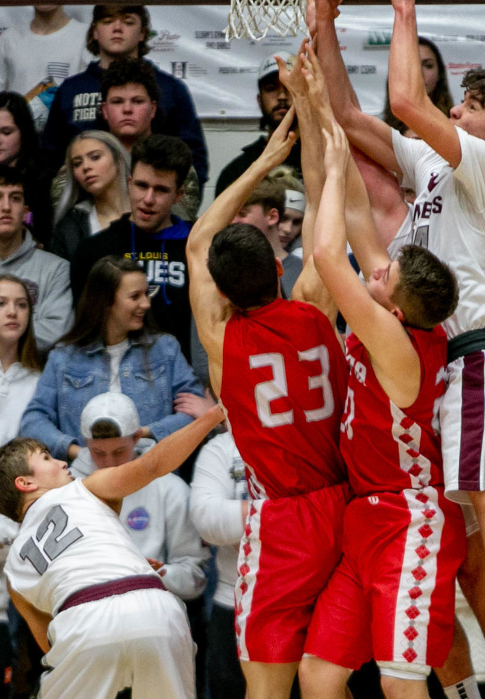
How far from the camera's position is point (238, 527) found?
13262 millimetres

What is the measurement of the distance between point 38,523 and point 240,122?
28.4ft

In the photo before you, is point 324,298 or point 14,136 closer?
point 324,298

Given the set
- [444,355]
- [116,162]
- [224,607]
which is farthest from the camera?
[116,162]

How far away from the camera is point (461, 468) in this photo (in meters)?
10.4

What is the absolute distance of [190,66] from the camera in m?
20.1

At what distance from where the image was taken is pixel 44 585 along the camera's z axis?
11821 mm

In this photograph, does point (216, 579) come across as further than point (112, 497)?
Yes

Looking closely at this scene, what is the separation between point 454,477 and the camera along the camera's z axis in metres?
10.4

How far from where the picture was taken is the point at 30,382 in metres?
15.2

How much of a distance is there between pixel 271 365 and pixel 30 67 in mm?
8954

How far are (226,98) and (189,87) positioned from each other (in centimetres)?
26

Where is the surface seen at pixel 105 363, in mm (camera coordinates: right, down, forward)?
(-652, 65, 14751)

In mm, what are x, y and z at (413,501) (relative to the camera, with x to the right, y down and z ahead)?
(589, 523, 10627)

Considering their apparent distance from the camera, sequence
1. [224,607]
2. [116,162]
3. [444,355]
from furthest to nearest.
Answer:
1. [116,162]
2. [224,607]
3. [444,355]

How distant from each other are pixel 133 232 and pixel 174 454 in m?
4.48

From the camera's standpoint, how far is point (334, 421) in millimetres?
11174

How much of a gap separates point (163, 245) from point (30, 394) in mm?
1187

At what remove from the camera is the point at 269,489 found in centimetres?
1120

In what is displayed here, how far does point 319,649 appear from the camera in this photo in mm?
10590

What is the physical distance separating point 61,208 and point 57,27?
3.00 metres

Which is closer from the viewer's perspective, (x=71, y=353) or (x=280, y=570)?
(x=280, y=570)

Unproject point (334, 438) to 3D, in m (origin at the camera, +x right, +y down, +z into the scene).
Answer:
(0.33, 0.32, 11.19)
